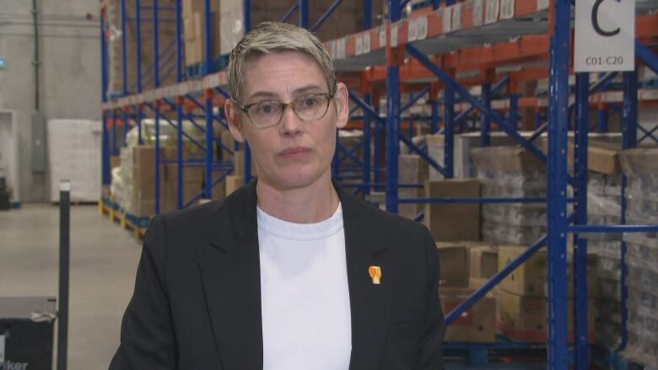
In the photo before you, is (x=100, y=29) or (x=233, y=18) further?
(x=100, y=29)

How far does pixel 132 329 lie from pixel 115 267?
9.68 meters

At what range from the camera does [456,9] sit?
4.82 metres

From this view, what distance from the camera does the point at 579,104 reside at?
16.4 feet

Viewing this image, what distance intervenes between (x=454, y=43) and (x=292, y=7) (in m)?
2.68

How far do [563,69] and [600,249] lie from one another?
2.37m

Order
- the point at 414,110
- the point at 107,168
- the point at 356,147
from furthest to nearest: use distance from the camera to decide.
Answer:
the point at 107,168 → the point at 414,110 → the point at 356,147

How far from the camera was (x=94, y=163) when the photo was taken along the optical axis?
20422 millimetres

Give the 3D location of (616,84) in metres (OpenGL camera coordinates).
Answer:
(2.93, 1.02, -10.16)

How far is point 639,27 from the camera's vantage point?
4.80 metres

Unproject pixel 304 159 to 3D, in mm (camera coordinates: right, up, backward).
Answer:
(-45, 47, -1854)

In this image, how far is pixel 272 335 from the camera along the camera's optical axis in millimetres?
1875

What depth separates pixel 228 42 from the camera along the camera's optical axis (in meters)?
9.28

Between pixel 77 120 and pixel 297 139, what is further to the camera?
pixel 77 120

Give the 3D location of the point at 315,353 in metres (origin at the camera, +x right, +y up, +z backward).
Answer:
(-0.02, -0.32, -1.88)

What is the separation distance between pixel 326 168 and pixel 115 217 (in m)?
15.7

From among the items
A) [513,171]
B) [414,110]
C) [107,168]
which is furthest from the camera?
[107,168]

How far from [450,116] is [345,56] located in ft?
4.41

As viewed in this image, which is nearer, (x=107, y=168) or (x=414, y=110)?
(x=414, y=110)

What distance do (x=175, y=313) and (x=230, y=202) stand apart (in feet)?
0.82

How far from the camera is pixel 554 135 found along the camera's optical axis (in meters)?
3.84

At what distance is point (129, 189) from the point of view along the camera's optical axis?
1423 centimetres

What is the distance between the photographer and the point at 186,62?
1112 cm
